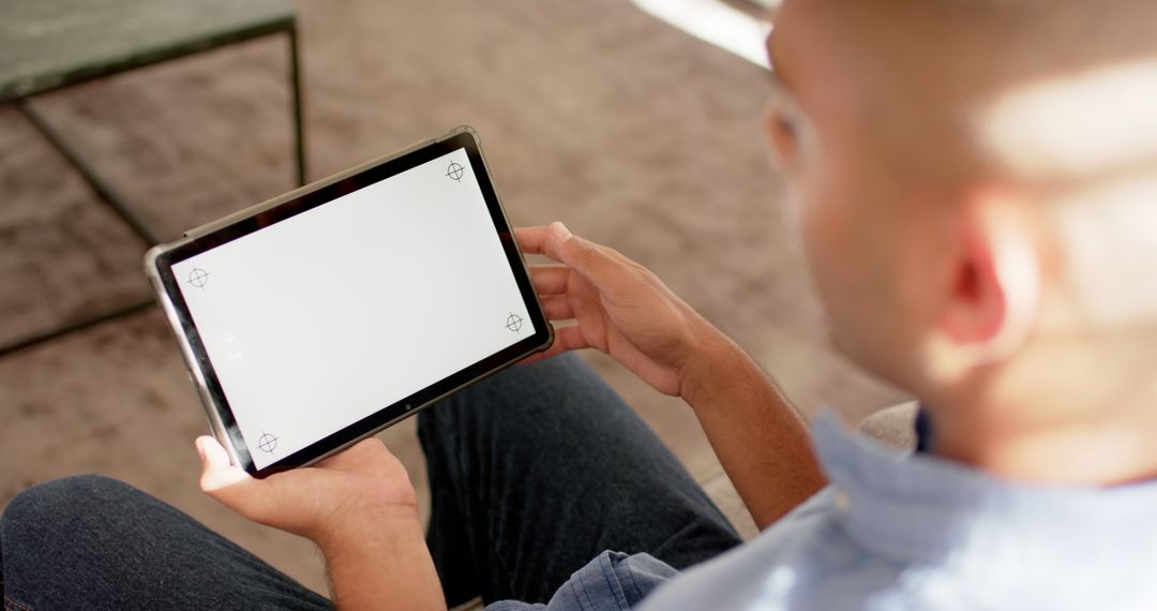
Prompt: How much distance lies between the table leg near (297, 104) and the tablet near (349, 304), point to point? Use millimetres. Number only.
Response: 692

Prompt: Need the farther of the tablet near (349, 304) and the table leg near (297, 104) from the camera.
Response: table leg

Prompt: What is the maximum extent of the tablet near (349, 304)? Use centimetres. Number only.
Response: 25.0

